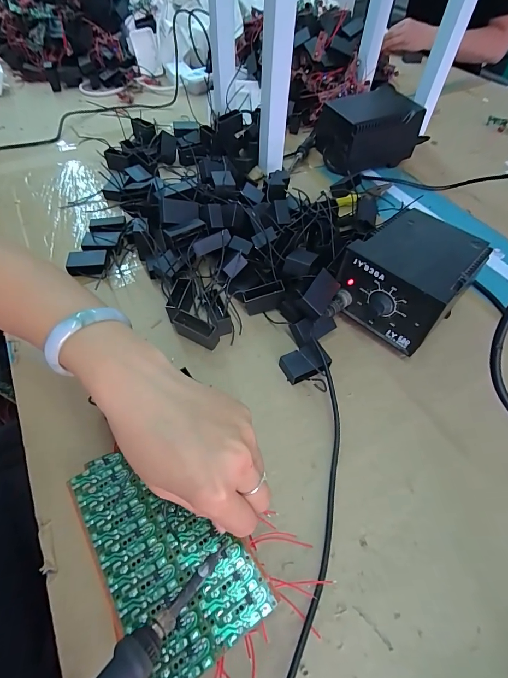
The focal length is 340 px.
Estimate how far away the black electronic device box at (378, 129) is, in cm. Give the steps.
Opposite edges: (315, 137), (428, 137)
True size ≈ 20.5 cm
Apparent size = 428 − 315 = 113 px
Depth = focal length × true size ÷ apparent size = 340 × 20.5 ÷ 113 = 61.7 cm
